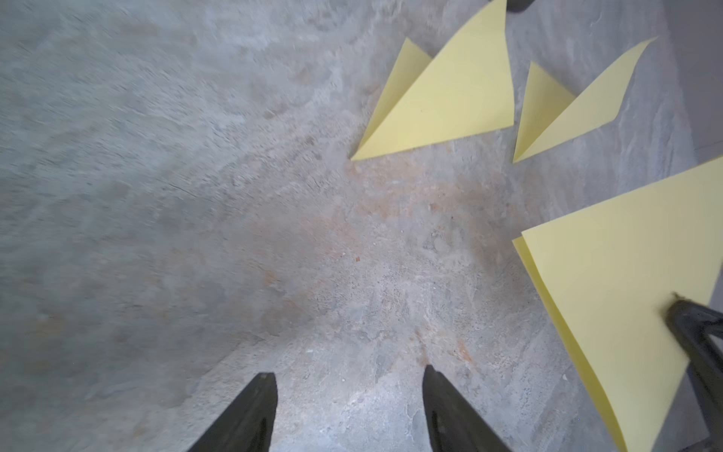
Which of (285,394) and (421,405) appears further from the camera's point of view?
(421,405)

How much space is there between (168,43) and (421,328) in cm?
26.1

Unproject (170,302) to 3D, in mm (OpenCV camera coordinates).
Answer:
(-107, 37, 148)

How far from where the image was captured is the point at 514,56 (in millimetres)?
281

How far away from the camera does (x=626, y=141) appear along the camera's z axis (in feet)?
1.091

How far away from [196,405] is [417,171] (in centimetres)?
21.7

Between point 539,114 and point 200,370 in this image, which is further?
point 539,114

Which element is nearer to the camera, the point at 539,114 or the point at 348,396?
the point at 348,396

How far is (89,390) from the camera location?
13.2cm

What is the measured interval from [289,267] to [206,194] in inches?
2.71

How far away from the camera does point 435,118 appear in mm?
219

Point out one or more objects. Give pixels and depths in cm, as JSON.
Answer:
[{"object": "paper", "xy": [625, 293], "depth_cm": 16.3}]

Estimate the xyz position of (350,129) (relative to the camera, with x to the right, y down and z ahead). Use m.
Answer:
(-0.002, -0.079, 0.203)

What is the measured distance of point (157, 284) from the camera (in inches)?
5.80

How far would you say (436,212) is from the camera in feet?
0.717

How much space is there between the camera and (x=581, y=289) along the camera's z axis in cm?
16.4

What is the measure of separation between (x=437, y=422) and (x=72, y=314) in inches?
7.27

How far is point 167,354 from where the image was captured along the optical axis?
0.473ft
